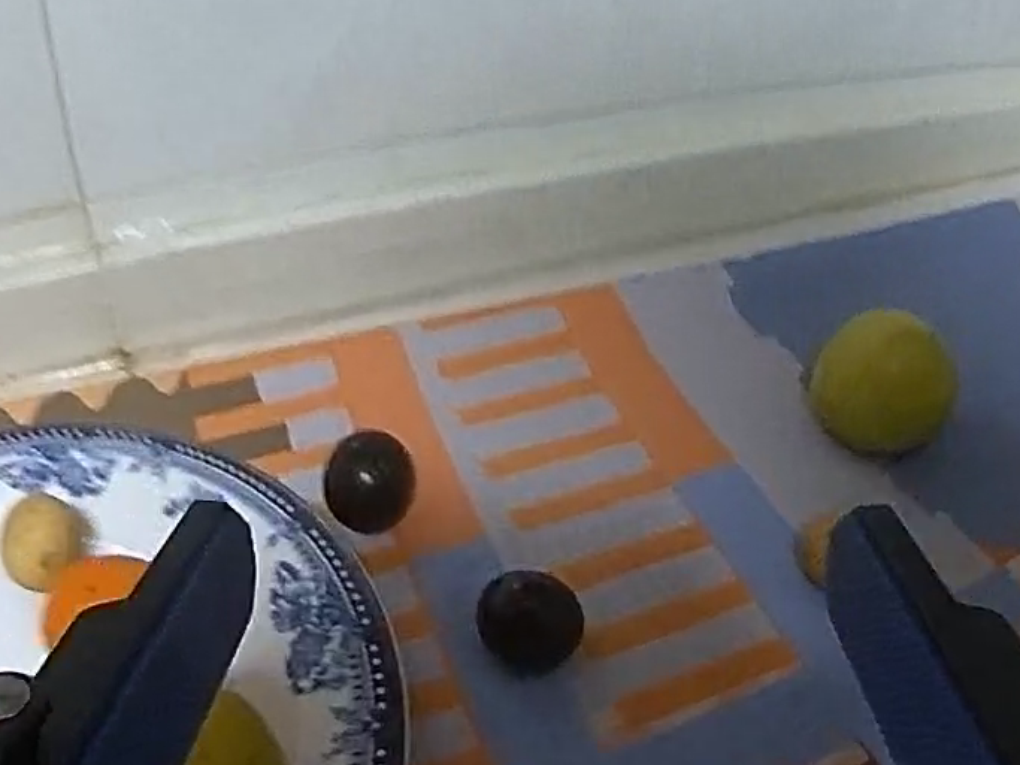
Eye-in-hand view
Can I get the width of the dark round fruit @ <371, 475>? I need it in centimeters.
=> Around 2.7 cm, I'd say.
What distance separates the yellow-green fruit @ <886, 375> from the dark round fruit @ <371, 475>? I need it in centimeters.
=> The distance is about 16.2 cm.
